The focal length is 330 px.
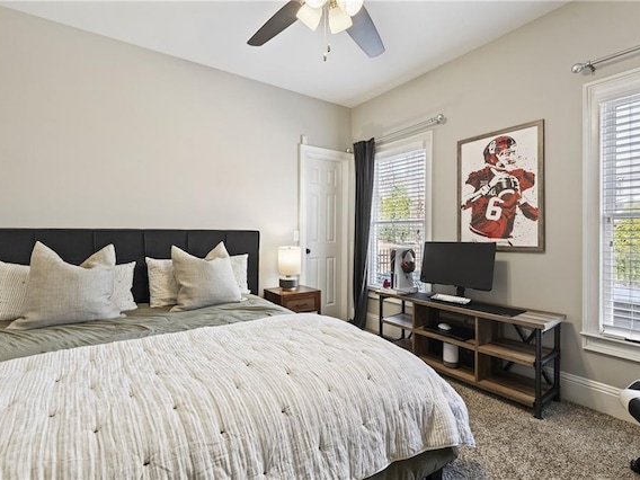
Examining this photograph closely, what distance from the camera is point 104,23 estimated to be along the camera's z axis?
2.64m

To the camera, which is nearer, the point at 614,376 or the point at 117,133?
the point at 614,376

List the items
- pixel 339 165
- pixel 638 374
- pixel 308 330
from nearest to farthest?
pixel 308 330, pixel 638 374, pixel 339 165

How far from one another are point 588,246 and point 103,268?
3.29 m

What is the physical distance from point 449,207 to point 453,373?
1495mm

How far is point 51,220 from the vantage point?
259 cm

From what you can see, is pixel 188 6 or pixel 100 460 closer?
pixel 100 460

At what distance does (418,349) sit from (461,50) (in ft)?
9.00

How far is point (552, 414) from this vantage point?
2226 mm

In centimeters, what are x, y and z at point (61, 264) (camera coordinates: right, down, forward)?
(-160, 15, 204)

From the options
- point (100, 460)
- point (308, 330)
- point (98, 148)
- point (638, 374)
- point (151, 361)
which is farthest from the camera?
point (98, 148)

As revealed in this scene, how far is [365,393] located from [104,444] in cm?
86

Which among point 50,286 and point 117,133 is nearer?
point 50,286

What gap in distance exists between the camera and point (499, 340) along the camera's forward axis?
8.69ft

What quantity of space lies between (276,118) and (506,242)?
268cm

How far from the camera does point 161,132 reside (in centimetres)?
306

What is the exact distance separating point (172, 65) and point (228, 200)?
134 centimetres

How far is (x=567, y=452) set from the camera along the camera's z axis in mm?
1839

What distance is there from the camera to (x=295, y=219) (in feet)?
12.9

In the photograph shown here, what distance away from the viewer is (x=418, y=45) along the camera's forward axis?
2926 mm

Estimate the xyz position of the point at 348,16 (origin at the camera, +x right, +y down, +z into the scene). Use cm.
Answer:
(17, -136, 201)

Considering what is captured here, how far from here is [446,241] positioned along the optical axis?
10.4 ft

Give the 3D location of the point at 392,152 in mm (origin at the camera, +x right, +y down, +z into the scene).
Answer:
(838, -1007, 3818)
